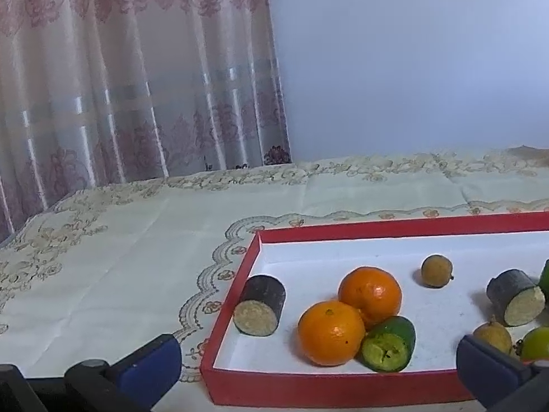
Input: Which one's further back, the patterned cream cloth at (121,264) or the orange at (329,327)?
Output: the patterned cream cloth
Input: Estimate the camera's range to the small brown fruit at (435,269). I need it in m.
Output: around 0.326 m
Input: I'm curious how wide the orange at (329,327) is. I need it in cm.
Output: around 4.2 cm
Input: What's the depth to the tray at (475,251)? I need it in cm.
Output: around 37.4 cm
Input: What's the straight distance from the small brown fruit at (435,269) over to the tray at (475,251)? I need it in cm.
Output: around 7.3 cm
